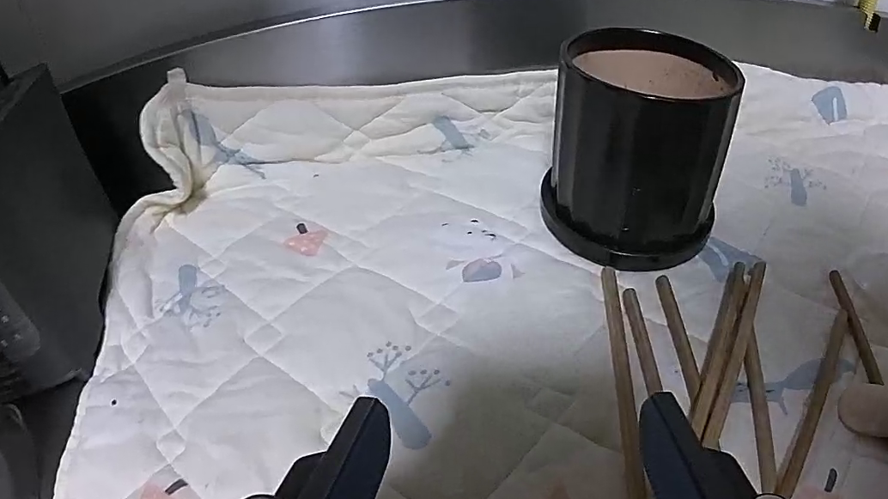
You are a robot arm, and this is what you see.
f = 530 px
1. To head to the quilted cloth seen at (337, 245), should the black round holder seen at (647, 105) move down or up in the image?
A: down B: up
A
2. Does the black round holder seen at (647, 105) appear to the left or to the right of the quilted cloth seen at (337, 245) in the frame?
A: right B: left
A
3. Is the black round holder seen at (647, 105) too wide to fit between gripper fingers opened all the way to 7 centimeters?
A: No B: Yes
B
